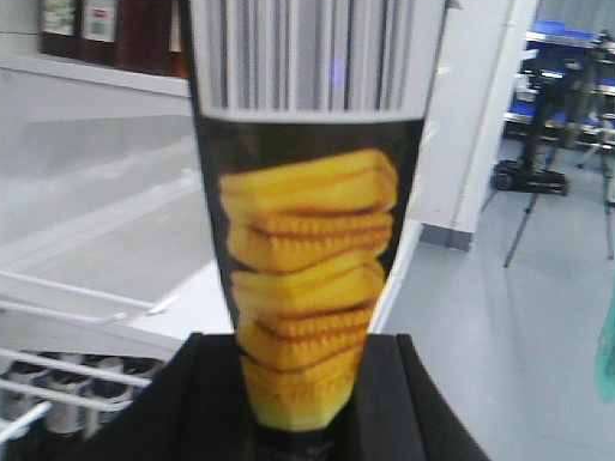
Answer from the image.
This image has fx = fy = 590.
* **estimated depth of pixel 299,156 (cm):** 7.2
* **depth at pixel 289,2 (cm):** 6.8
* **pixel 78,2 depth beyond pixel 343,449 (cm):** 64.3
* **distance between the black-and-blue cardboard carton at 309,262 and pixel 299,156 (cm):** 1.4
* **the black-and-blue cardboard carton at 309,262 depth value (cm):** 7.6
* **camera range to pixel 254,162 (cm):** 7.2
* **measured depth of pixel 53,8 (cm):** 71.9
